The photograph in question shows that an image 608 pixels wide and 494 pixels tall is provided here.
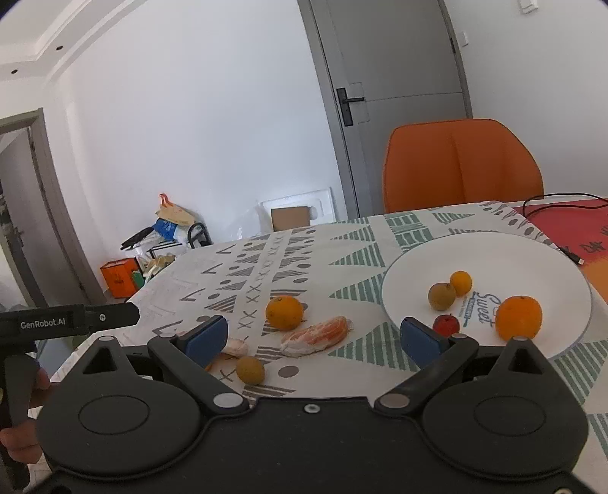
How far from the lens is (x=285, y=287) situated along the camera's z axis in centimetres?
35.5

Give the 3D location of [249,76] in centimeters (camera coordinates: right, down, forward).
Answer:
(-38.3, -106.1, 146.1)

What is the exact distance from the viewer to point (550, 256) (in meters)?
0.219

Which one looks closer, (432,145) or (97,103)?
(432,145)

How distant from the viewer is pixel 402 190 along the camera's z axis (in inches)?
26.39

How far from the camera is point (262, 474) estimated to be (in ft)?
0.119

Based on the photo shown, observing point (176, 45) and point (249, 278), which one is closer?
point (249, 278)

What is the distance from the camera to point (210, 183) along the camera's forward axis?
1789 mm

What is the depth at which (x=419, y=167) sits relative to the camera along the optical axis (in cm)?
68.2

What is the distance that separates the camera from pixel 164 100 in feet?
5.116

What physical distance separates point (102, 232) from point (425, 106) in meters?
2.746

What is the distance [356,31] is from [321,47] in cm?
23.2

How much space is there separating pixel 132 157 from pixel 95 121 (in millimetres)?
559

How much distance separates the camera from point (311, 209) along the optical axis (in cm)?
175.2

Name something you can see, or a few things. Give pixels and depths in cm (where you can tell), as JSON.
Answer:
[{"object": "peeled citrus segment", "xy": [317, 336], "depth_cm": 24.4}, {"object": "small yellowish fruit", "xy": [250, 369], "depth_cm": 21.5}, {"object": "red mat", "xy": [570, 228]}, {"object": "small red fruit", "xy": [447, 324], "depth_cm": 20.4}, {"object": "brownish fruit", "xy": [442, 296], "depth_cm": 24.0}, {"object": "black cable", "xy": [562, 202]}]

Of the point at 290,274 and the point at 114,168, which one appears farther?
the point at 114,168

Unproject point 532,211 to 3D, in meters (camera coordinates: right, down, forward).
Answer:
(0.393, -0.071, 0.392)

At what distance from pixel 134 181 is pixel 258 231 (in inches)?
44.96
